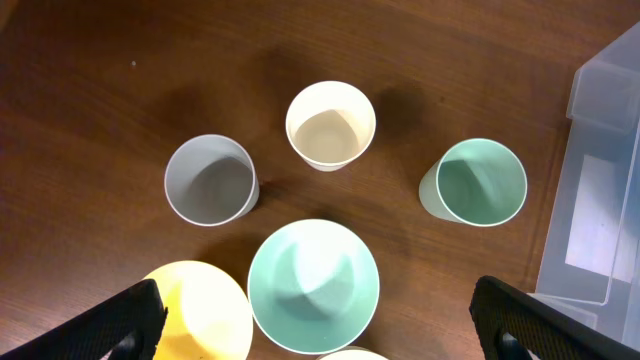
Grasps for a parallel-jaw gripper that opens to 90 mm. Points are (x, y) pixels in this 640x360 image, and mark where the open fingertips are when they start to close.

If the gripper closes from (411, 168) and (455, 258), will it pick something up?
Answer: No

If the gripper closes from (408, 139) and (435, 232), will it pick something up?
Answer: No

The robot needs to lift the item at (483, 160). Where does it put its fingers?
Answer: [[449, 142], [486, 233]]

